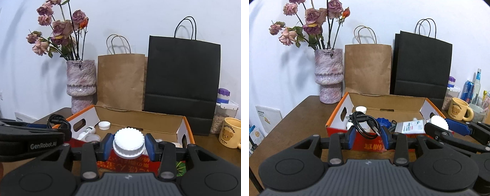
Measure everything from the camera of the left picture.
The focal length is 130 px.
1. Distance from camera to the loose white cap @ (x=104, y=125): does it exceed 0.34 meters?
yes
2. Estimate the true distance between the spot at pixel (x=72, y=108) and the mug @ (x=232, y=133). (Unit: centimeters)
Somewhere around 63.6 centimeters.
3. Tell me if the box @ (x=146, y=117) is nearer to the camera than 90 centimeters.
yes
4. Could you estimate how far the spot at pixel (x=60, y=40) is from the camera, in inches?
The depth is 16.5 inches.
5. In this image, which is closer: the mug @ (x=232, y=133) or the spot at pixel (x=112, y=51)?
the mug @ (x=232, y=133)
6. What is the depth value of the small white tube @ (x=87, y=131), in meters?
0.378 meters or so.
